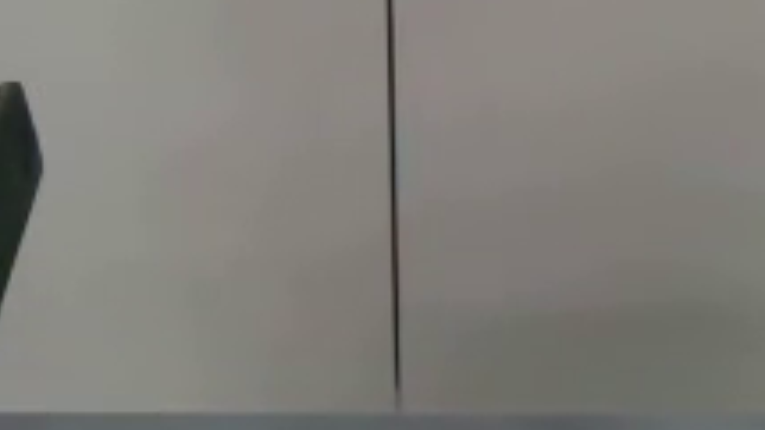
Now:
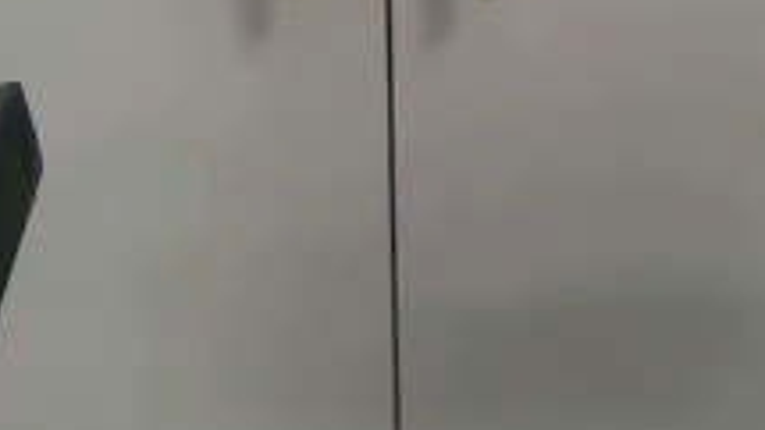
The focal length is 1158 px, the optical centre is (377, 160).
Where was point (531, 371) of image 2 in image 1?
[545, 254]
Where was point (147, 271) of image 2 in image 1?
[114, 130]
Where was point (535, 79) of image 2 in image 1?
out of view
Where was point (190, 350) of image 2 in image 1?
[164, 228]
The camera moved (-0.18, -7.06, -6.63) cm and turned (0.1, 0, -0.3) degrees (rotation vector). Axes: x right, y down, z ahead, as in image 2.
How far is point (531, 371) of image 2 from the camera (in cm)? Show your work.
In image 1: (545, 254)
Lens distortion: small
Corrected for the turn = (545, 254) rotated by (-0.1, 0, 0.3) degrees = (545, 257)
Parallax in y = 257 − 371 = -114 px
Pixels from centre = 257 − 160 = 97 px
Depth = (focal length × move down − pixels from centre × move ahead) / parallax = (1158 × (-7.06) − 97 × (-6.63)) / (-114) = (-8175.48 − (-643.11)) / (-114) = -7532.37 / (-114) = 66.1 cm
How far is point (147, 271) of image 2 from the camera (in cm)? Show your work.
In image 1: (114, 130)
Lens distortion: small
Corrected for the turn = (114, 130) rotated by (-0.1, 0, 0.3) degrees = (114, 131)
Parallax in y = 131 − 271 = -140 px
Pixels from centre = 131 − 160 = -29 px
Depth = (focal length × move down − pixels from centre × move ahead) / parallax = (1158 × (-7.06) − (-29) × (-6.63)) / (-140) = (-8175.48 − 192.27) / (-140) = -8367.75 / (-140) = 59.8 cm
